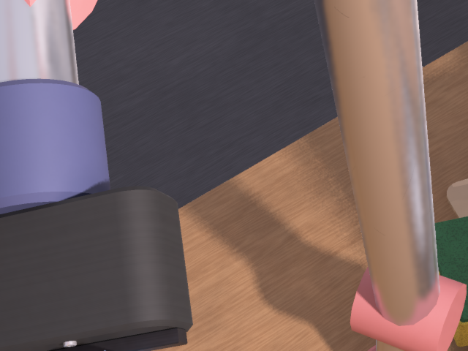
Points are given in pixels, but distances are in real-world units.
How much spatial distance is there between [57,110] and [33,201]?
3.7 cm

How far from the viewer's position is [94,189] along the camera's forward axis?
16.67 inches

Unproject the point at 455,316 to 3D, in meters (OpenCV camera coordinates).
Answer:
(0.153, 0.097, 0.758)

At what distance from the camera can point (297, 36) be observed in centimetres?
245.4

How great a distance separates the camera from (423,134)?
0.56m

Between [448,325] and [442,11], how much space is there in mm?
1820

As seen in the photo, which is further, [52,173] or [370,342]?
[370,342]

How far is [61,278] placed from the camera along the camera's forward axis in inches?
15.92

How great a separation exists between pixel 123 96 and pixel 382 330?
1.68 m

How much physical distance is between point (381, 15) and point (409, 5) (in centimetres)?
1.6

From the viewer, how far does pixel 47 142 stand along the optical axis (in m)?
0.41

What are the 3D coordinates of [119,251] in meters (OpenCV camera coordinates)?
(-0.042, 0.028, 0.399)

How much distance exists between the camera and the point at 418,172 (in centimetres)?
58.0

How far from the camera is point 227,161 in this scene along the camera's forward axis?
2.21 meters

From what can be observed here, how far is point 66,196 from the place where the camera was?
1.359 feet

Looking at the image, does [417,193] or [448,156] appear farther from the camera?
[448,156]

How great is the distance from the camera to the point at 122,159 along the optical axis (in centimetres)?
223.8

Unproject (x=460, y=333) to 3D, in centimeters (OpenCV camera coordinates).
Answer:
(17.9, 12.6, 86.8)

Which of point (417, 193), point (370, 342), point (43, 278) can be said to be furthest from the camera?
point (370, 342)

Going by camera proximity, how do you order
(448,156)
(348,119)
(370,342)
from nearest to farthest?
(348,119) < (370,342) < (448,156)

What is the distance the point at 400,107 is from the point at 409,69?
0.082ft

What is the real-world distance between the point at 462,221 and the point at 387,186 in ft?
1.18

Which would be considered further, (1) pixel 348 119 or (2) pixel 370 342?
(2) pixel 370 342
